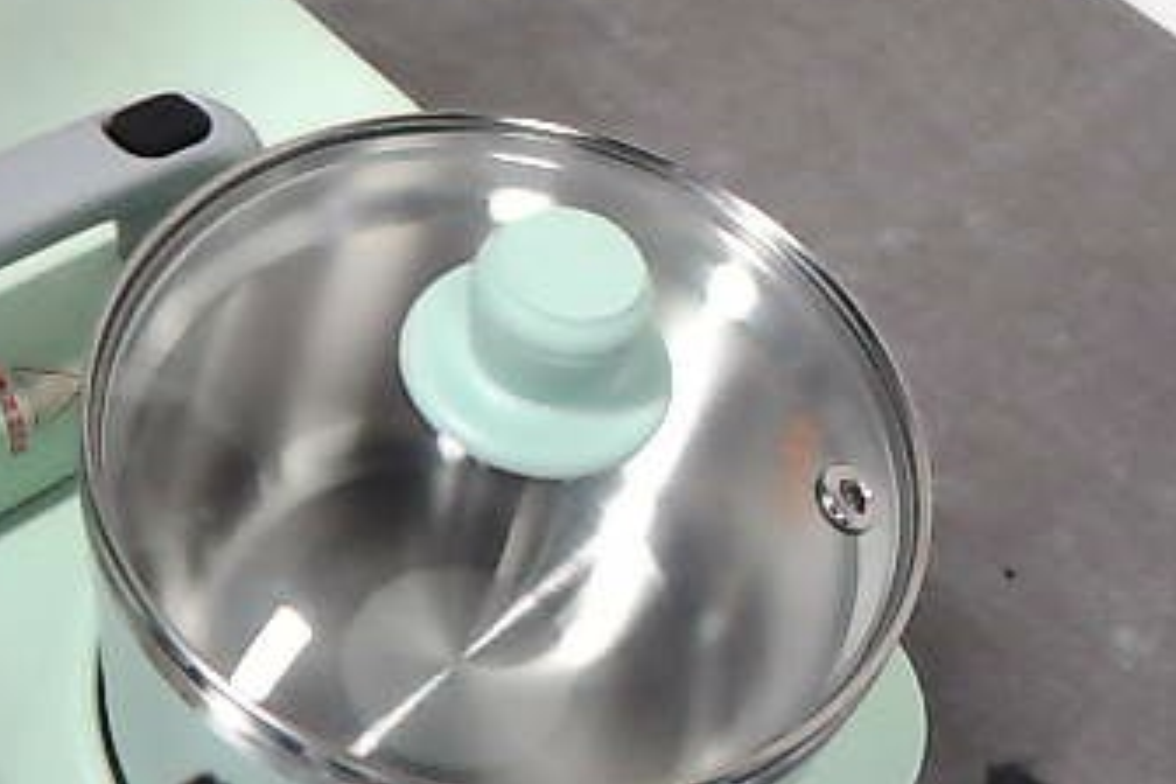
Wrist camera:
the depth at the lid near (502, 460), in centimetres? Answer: Its depth is about 26.6 centimetres.
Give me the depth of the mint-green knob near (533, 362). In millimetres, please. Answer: Close to 259 millimetres.
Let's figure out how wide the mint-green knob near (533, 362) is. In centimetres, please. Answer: Maybe 4.4 centimetres.
